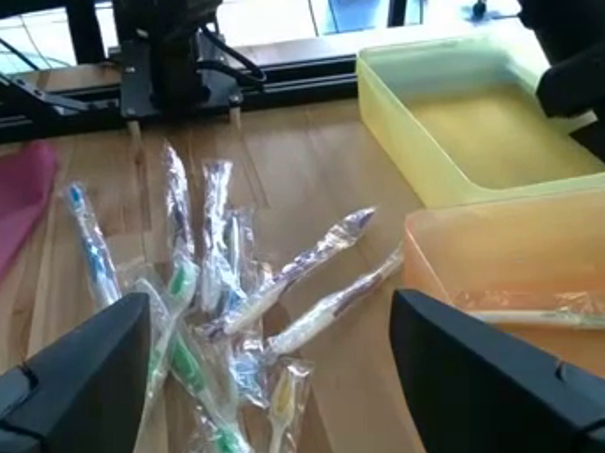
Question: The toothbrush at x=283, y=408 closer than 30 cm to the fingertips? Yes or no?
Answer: yes

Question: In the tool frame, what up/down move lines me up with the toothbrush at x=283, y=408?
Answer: 15.4 cm down

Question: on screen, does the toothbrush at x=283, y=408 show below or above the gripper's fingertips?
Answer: below

